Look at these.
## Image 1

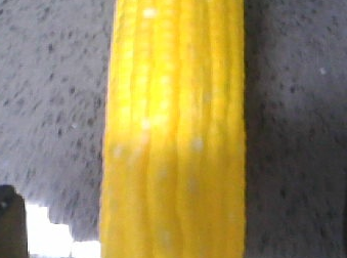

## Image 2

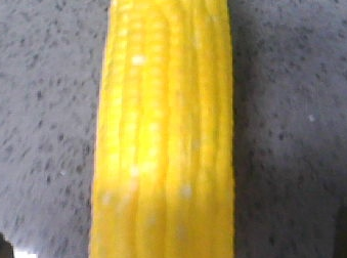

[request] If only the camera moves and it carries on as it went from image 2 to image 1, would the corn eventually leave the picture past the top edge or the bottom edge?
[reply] the top edge
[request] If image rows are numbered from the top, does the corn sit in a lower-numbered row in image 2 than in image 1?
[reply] no
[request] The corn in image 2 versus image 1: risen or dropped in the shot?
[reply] dropped
